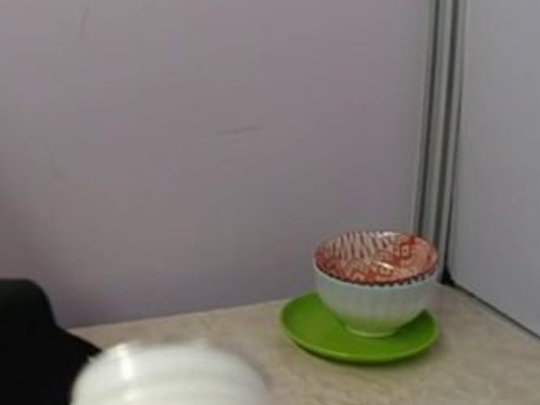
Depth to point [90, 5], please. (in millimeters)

roughly 770 mm

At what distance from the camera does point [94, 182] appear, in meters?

roughly 0.822 m

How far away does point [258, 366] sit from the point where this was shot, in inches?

roughly 29.7 in

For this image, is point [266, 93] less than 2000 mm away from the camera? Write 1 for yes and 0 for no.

1

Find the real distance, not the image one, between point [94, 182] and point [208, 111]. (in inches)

roughly 5.4 in

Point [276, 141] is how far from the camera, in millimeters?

roughly 902 mm

